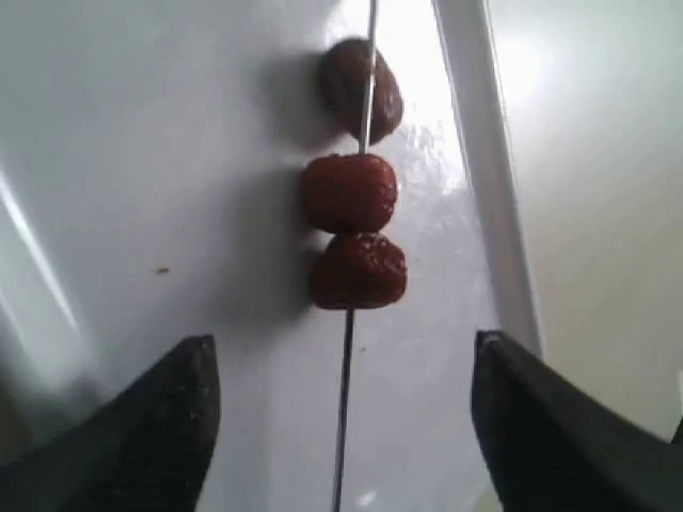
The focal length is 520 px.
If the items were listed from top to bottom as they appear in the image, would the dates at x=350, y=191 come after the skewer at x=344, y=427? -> no
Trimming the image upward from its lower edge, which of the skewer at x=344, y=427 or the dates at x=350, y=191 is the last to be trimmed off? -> the dates
